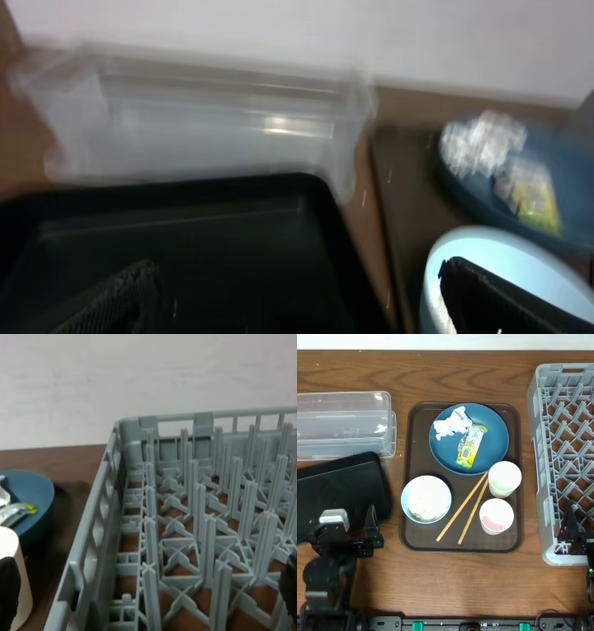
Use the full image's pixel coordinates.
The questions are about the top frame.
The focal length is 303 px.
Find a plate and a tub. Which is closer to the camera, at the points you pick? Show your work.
Plate: at (557, 185), depth ≈ 36.4 cm
Tub: at (205, 117), depth ≈ 29.0 cm
Depths: 29.0 < 36.4
Answer: tub
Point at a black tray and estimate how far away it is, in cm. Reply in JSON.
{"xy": [186, 242], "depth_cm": 26.5}
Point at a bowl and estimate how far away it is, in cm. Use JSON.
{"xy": [518, 264], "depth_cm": 23.4}
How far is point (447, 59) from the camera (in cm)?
55.2
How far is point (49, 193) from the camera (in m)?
0.247
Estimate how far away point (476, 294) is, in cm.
7.3
